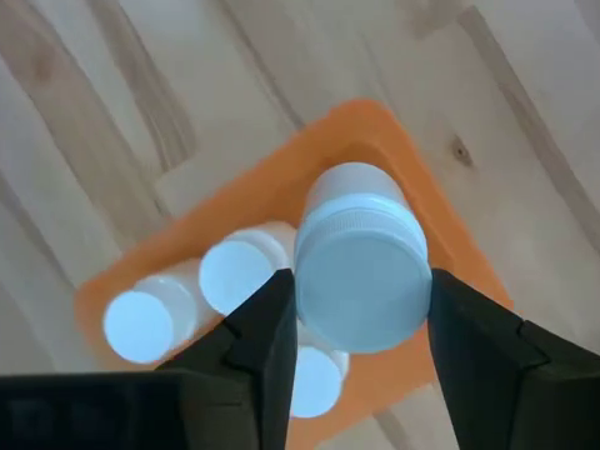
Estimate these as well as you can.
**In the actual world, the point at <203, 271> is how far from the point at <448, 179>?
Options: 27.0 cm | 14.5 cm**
14.5 cm

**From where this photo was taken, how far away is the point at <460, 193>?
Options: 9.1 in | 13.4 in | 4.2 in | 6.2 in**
9.1 in

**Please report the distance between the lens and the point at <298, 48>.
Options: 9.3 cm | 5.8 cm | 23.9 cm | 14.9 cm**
23.9 cm

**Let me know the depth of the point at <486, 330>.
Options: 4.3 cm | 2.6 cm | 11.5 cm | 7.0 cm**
7.0 cm

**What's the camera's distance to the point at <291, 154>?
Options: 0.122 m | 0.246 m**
0.246 m

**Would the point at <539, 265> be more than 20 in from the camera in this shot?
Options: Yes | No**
No

